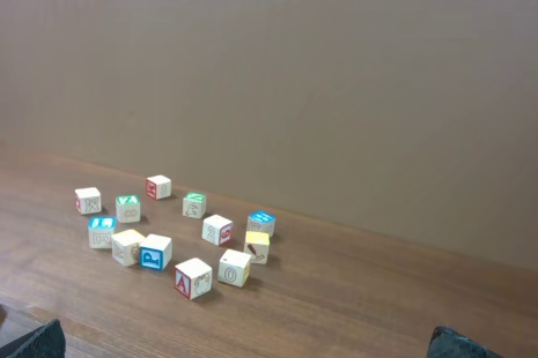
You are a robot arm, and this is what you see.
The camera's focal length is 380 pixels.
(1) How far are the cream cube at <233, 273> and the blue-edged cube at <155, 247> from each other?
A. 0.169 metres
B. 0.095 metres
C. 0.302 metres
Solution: B
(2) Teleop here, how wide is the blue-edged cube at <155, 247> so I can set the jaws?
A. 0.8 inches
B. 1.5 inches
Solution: B
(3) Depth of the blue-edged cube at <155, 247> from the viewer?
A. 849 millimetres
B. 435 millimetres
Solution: B
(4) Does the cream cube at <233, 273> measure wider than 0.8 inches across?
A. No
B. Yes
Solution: B
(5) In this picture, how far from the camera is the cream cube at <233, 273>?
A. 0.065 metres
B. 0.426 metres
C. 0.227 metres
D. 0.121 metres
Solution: B
